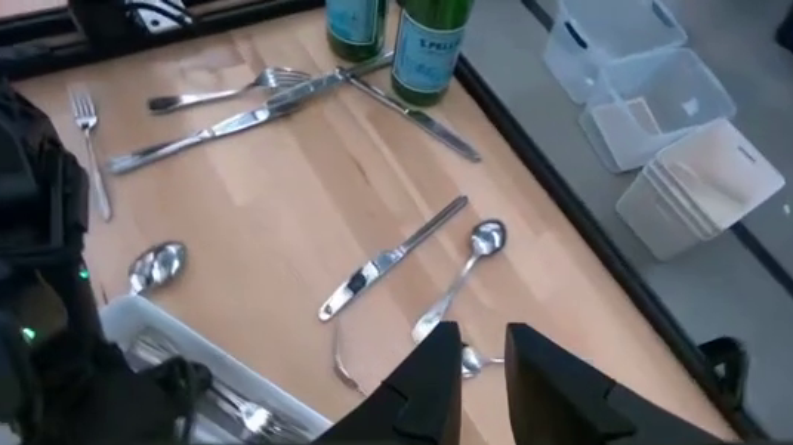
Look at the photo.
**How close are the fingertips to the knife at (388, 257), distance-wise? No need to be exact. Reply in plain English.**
Around 16 inches, I'd say.

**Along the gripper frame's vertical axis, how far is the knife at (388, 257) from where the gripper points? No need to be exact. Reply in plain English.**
It's 5 inches down.

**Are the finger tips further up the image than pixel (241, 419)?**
Yes.

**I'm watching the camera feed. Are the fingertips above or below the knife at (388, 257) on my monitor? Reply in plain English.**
The fingertips appear below the knife at (388, 257) in the shot.

